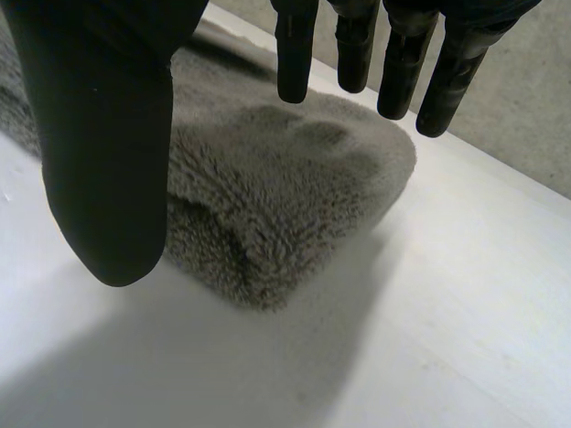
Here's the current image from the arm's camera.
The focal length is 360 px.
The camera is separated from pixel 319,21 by 66.1 centimetres.
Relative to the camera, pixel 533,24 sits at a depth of 51.2 centimetres.
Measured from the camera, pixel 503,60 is 54.2 centimetres away.
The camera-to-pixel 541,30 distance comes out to 51.0 centimetres.
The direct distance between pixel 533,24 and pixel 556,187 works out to 24.5 centimetres.
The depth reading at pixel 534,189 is 53.3 centimetres.
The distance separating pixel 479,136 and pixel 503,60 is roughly 11.6 centimetres.
